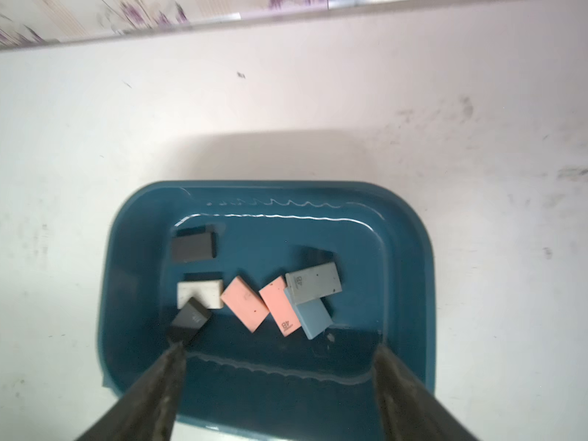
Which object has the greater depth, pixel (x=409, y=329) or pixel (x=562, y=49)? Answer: Pixel (x=562, y=49) sits farther back.
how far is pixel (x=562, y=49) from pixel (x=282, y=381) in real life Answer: Straight line: 36.3 centimetres.
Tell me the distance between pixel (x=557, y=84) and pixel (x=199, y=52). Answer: Estimated: 34.6 centimetres.
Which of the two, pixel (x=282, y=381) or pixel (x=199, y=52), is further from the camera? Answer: That would be pixel (x=199, y=52).
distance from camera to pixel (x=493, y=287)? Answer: Pixel (x=493, y=287) sits about 21.8 centimetres away.
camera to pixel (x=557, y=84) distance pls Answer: About 23.1 centimetres from the camera.
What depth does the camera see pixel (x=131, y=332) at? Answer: Depth: 20.6 centimetres.
